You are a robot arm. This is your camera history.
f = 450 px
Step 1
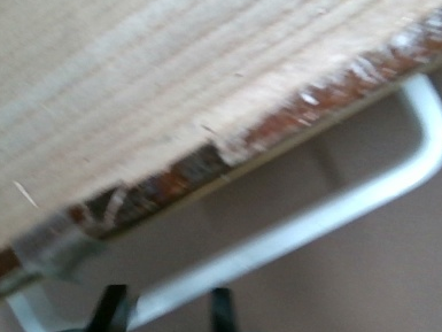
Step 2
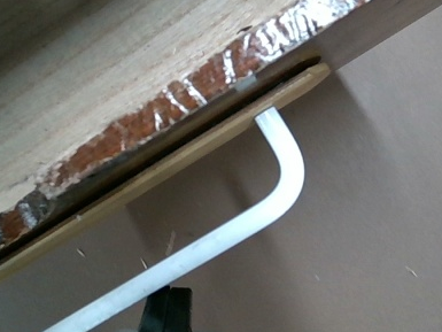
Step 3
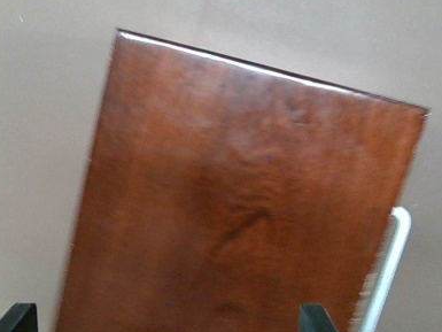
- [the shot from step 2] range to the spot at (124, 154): 10.8 cm.
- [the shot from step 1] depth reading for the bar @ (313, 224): 14.8 cm.
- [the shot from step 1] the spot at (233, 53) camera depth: 17.7 cm.
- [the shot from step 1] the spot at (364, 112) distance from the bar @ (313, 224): 15.5 cm.
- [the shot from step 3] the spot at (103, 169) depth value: 37.8 cm.
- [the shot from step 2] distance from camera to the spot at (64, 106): 20.2 cm.
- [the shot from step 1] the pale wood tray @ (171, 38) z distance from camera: 18.1 cm.
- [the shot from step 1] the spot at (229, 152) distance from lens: 11.3 cm.
